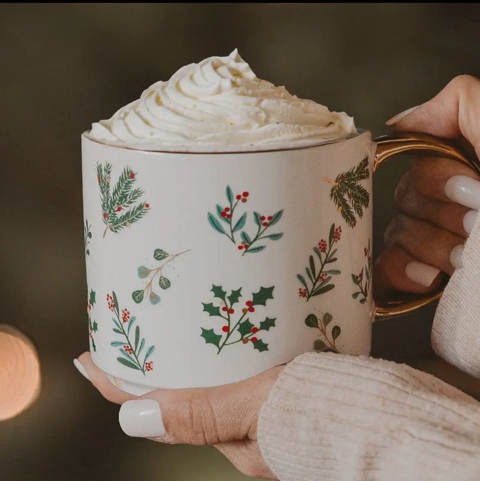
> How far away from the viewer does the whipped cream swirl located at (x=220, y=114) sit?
About 30 cm.
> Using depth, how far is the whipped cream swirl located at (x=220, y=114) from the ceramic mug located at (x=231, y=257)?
About 4 cm.
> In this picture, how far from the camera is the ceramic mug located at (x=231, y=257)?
About 30 cm.
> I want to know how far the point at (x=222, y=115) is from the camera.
About 30 cm.
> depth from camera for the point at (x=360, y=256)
About 32 cm.
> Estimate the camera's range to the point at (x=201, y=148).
About 29 cm.
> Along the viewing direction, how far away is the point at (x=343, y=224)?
About 31 cm.
